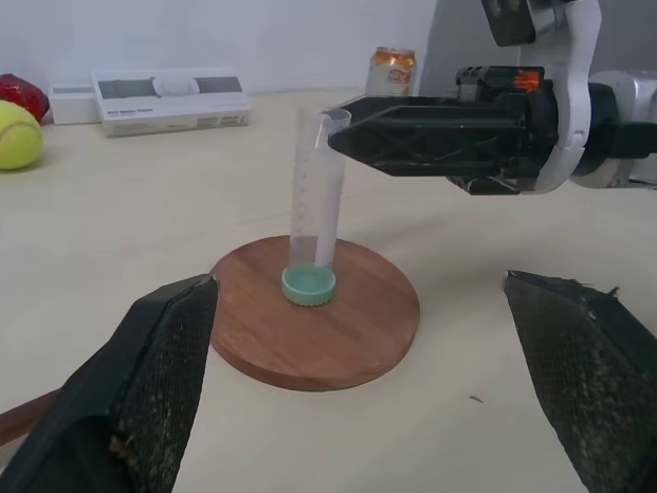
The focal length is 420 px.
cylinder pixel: (313, 182)
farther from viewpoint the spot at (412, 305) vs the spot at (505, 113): spot at (412, 305)
